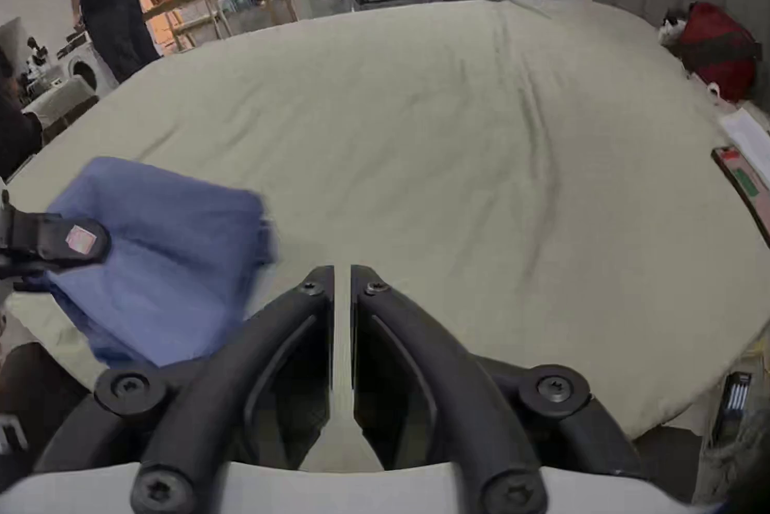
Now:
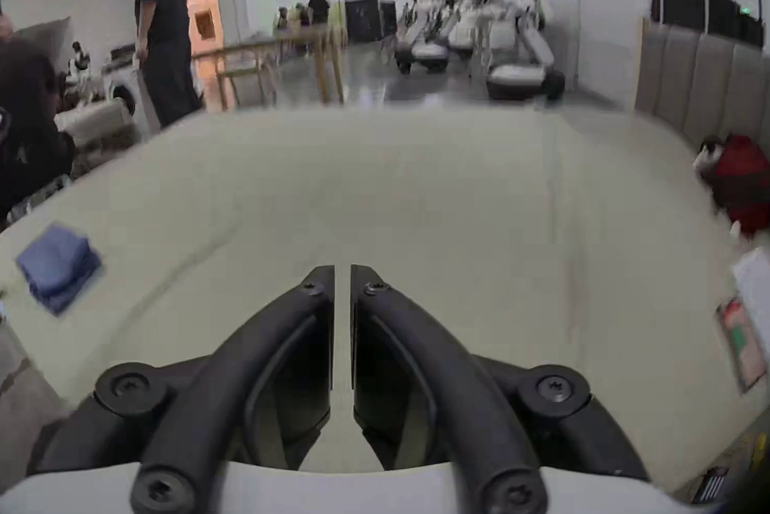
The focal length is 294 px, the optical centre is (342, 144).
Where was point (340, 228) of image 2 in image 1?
[277, 105]
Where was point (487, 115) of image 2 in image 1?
[437, 7]
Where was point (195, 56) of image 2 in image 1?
[147, 15]
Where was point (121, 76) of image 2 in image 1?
[77, 54]
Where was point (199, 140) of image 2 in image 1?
[152, 81]
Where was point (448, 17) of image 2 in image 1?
out of view
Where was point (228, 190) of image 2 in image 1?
[175, 105]
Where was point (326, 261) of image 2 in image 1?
[261, 132]
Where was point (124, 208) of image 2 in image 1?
[83, 151]
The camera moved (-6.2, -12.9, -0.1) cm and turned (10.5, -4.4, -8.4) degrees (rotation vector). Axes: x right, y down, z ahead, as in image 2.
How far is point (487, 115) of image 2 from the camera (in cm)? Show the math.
Match in image 1: (437, 7)
Lens distortion: too large to triangulate
Depth ≈ 89.9 cm
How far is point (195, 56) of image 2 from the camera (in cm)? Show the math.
Match in image 1: (147, 15)
Lens distortion: too large to triangulate
Depth ≈ 194.8 cm
